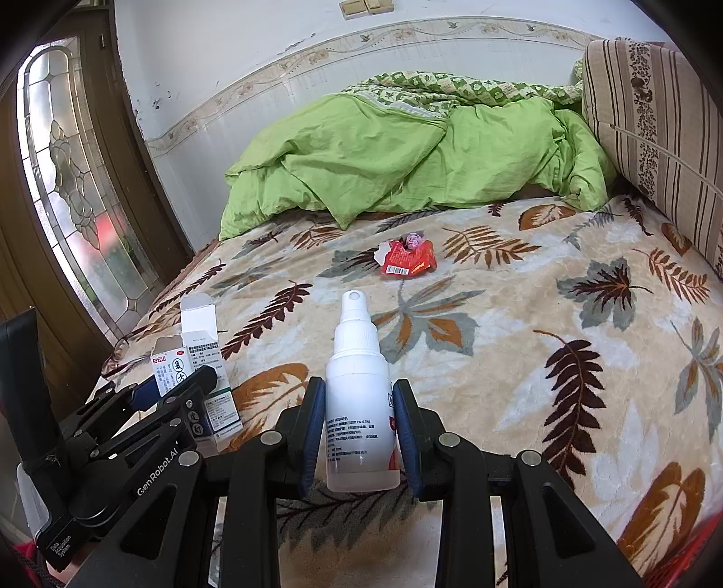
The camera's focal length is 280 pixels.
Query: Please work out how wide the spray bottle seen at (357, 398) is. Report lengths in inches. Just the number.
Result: 1.1
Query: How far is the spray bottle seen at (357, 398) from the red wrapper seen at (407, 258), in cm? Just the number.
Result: 33.4
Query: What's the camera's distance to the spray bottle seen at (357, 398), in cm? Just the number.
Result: 10.8
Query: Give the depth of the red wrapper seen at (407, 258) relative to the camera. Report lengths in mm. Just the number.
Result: 412
